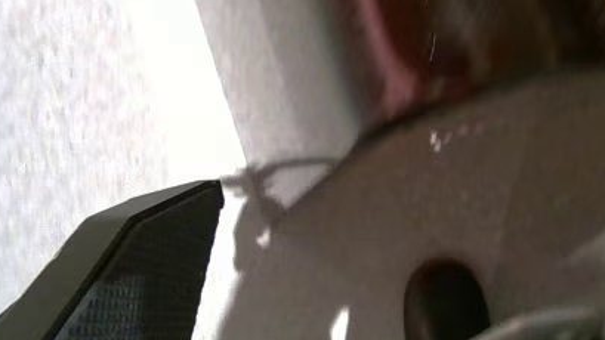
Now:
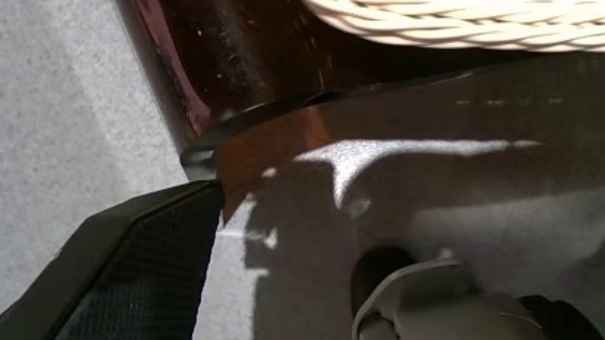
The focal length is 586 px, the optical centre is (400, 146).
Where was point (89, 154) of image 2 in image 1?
[142, 123]
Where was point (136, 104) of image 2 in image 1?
[198, 74]
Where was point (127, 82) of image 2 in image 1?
[190, 49]
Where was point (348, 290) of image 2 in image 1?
[405, 302]
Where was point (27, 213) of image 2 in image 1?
[69, 180]
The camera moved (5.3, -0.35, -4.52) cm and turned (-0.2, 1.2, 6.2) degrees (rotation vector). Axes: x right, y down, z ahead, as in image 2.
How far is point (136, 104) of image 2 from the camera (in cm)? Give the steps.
In image 1: (198, 74)
Lens distortion: small
Corrected for the turn = (198, 74) rotated by (0.2, -1.2, -6.2) degrees = (177, 94)
Shift in x = 177 - 136 = 41 px
Pixels from centre = 177 - 400 = -223 px
Depth = (focal length * move right - pixels from centre * move ahead) / shift = (586 * 5.3 - (-223) * (-4.52)) / 41 = (3105.8 - 1007.96) / 41 = 2097.84 / 41 = 51.2 cm
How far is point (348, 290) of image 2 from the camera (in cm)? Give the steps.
In image 1: (405, 302)
Lens distortion: small
Corrected for the turn = (405, 302) rotated by (0.2, -1.2, -6.2) degrees = (409, 299)
Shift in x = 409 - 348 = 61 px
Pixels from centre = 409 - 400 = 9 px
Depth = (focal length * move right - pixels from centre * move ahead) / shift = (586 * 5.3 - 9 * (-4.52)) / 61 = (3105.8 - (-40.68)) / 61 = 3146.48 / 61 = 51.6 cm
